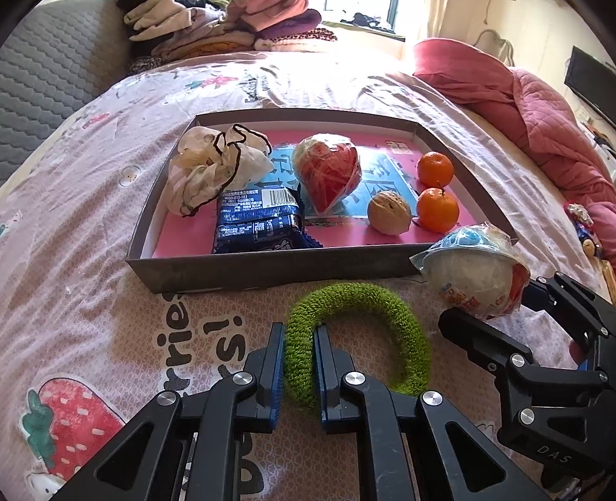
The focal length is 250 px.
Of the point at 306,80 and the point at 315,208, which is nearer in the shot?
the point at 315,208

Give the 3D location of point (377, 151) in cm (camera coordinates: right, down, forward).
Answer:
(8.2, -11.7, 27.0)

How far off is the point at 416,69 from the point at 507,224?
75.9 centimetres

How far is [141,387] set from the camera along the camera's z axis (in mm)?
96

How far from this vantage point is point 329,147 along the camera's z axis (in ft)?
0.53

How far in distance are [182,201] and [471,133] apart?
53.5 cm

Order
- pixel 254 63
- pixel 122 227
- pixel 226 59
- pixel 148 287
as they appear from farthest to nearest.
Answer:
pixel 226 59
pixel 254 63
pixel 122 227
pixel 148 287

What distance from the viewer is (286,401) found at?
103mm

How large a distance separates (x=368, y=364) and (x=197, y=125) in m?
0.30

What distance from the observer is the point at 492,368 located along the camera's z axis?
0.261ft

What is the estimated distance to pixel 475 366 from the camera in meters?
0.12

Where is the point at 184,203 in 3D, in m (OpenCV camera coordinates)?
(-0.082, -0.033, 0.150)

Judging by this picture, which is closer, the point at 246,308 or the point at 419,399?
the point at 419,399

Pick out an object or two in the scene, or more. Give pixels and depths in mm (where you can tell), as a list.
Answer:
- green knitted ring (357, 335)
- bedsheet (84, 304)
- tray (265, 267): 133 mm

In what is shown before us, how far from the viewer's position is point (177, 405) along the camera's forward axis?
0.187 ft

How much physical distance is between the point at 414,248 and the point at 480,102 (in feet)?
2.58

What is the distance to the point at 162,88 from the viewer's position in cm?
39.6

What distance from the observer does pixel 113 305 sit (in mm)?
126
